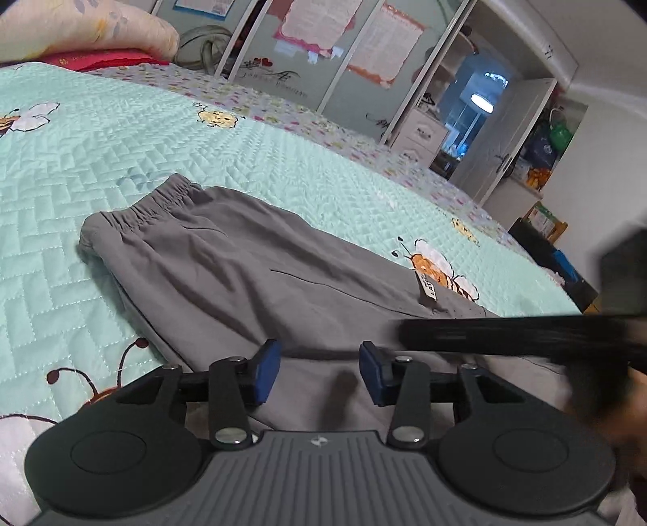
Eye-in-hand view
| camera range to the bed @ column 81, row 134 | 225 millimeters |
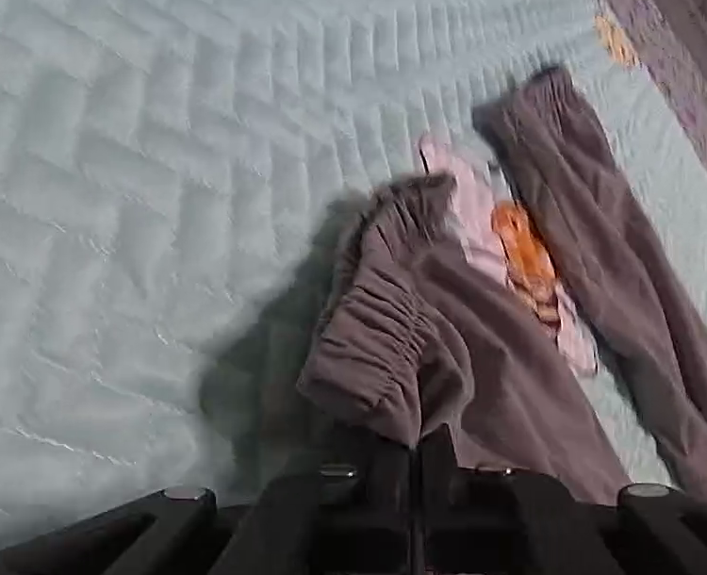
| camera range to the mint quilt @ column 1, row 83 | 152 millimeters |
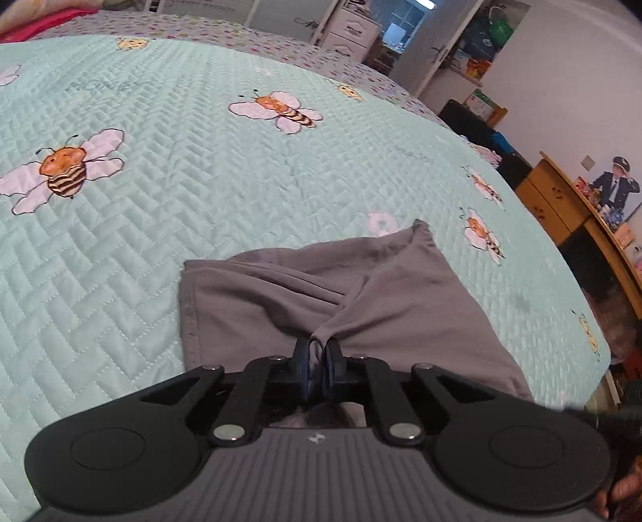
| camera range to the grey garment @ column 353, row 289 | 205 millimeters |
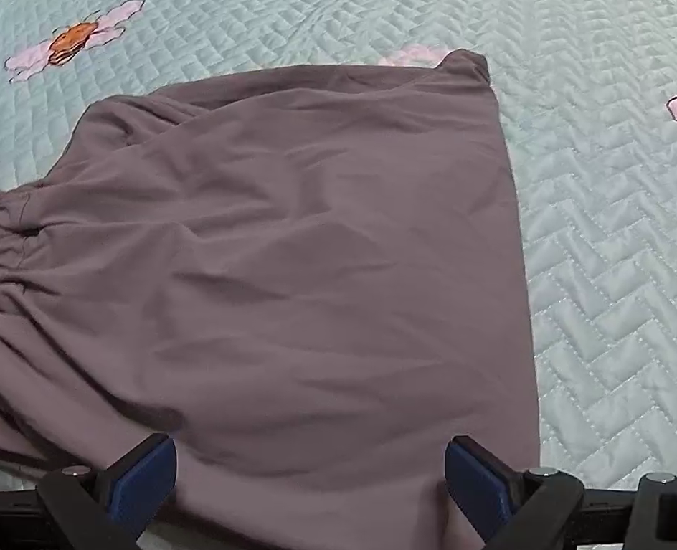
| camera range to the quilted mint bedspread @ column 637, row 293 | 218 millimeters |
